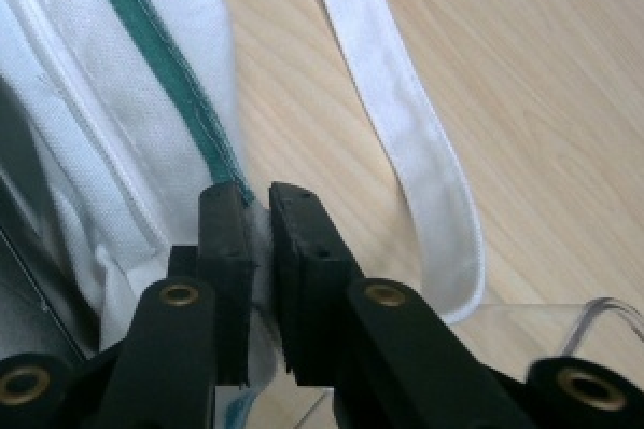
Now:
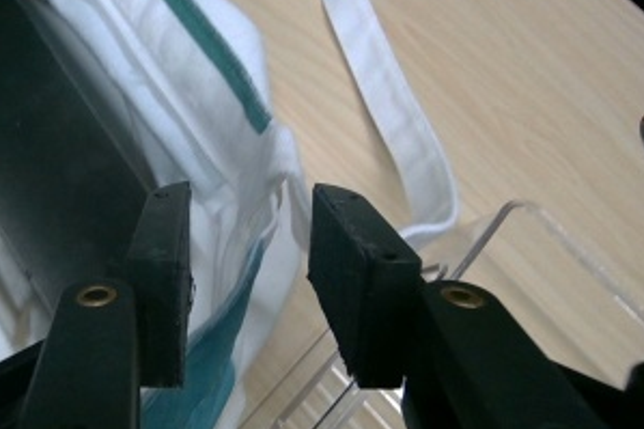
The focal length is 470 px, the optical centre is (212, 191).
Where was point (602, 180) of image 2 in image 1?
[643, 206]
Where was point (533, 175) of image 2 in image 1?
[565, 200]
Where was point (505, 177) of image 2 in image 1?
[532, 203]
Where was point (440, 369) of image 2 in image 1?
on the gripper
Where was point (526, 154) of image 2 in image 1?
[558, 172]
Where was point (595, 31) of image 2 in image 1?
out of view
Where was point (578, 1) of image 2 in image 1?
out of view
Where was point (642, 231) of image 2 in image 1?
out of view
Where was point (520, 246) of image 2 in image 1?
[545, 295]
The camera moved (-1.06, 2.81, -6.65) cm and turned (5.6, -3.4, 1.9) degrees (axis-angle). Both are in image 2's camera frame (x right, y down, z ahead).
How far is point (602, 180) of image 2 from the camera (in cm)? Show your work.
Match in image 1: (643, 206)
Lens distortion: small
With the camera's turn undone = (643, 206) rotated by (-5.6, 3.4, -1.9) degrees = (702, 239)
Shift in x = 702 - 602 = 100 px
Pixels from centre = 702 - 212 = 490 px
Depth = (focal length * move right - pixels from centre * move ahead) / shift = (470 * (-1.06) - 490 * (-6.65)) / 100 = (-498.2 - (-3258.5)) / 100 = 2760.3 / 100 = 27.6 cm
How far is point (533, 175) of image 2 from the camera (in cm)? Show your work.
Match in image 1: (565, 200)
Lens distortion: small
With the camera's turn undone = (565, 200) rotated by (-5.6, 3.4, -1.9) degrees = (614, 235)
Shift in x = 614 - 533 = 81 px
Pixels from centre = 614 - 212 = 402 px
Depth = (focal length * move right - pixels from centre * move ahead) / shift = (470 * (-1.06) - 402 * (-6.65)) / 81 = (-498.2 - (-2673.3)) / 81 = 2175.1 / 81 = 26.9 cm
